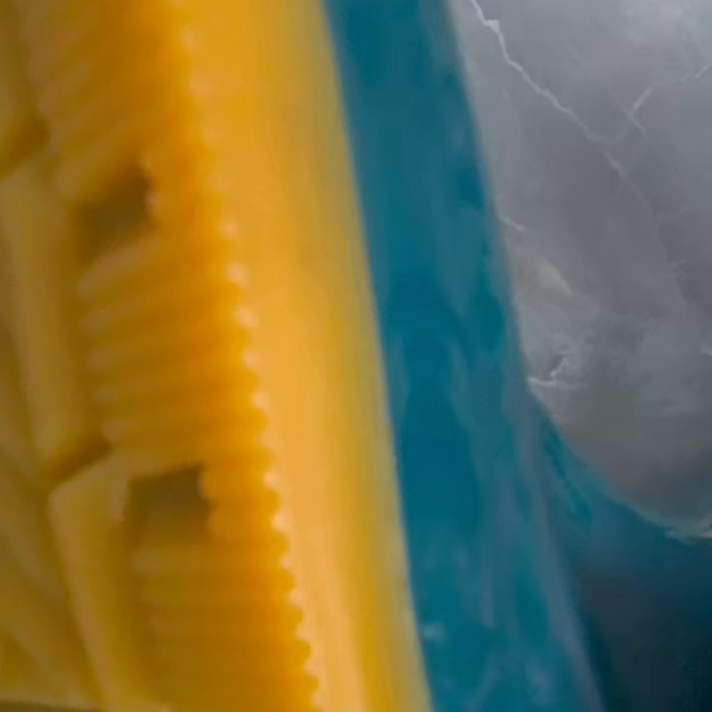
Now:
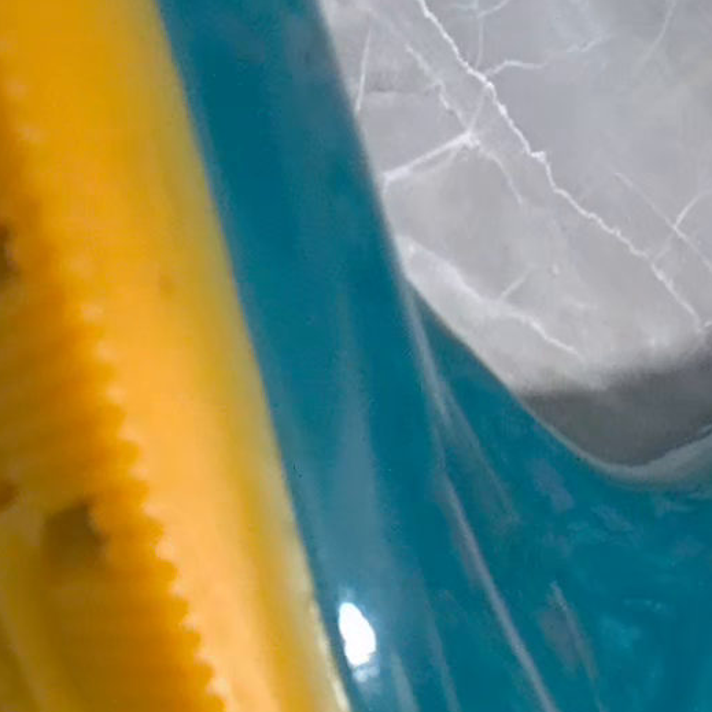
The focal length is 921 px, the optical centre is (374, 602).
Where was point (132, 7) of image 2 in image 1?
moved
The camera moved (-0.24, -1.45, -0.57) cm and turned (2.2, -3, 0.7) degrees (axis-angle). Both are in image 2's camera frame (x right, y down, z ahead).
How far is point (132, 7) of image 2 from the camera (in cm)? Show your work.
In image 1: it moved, so can't triangulate
Estimated depth ≈ 6.2 cm
